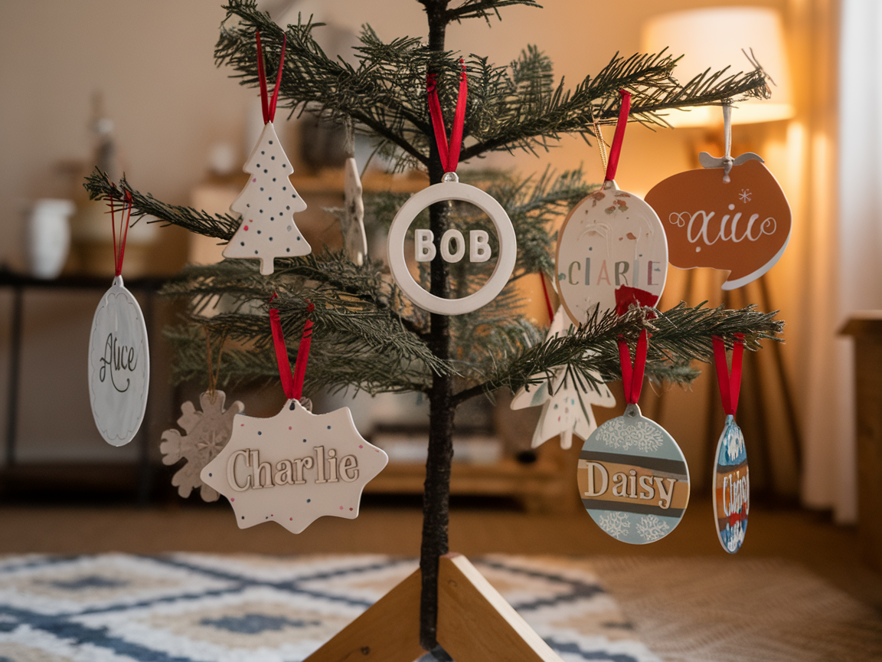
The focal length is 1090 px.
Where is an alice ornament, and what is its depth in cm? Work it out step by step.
Position in the image: (118, 352)
Edge pixels: (118, 445), (127, 191)
Span in the image = √((127 − 118)² + (445 − 191)²) = 254 px
Actual span ≈ 16.1 cm
Depth = focal length × actual span ÷ span in the image = 1090 × 16.1 ÷ 254 = 69.1 cm
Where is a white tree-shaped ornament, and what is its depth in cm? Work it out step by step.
Position in the image: (267, 192)
Edge pixels: (259, 32), (267, 273)
Span in the image = √((267 − 259)² + (273 − 32)²) = 241 px
Actual span ≈ 14.4 cm
Depth = focal length × actual span ÷ span in the image = 1090 × 14.4 ÷ 241 = 65.1 cm
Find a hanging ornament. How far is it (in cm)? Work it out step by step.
Position in the image: (452, 234)
Edge pixels: (454, 313), (459, 61)
Span in the image = √((459 − 454)² + (313 − 61)²) = 252 px
Actual span ≈ 14.9 cm
Depth = focal length × actual span ÷ span in the image = 1090 × 14.9 ÷ 252 = 64.4 cm
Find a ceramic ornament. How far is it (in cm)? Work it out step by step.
Position in the image: (295, 467)
Edge pixels: (203, 477), (388, 458)
Span in the image = √((388 − 203)² + (477 − 458)²) = 186 px
Actual span ≈ 11.3 cm
Depth = focal length × actual span ÷ span in the image = 1090 × 11.3 ÷ 186 = 66.2 cm
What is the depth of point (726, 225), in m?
0.69
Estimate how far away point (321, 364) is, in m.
0.75
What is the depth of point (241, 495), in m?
0.66
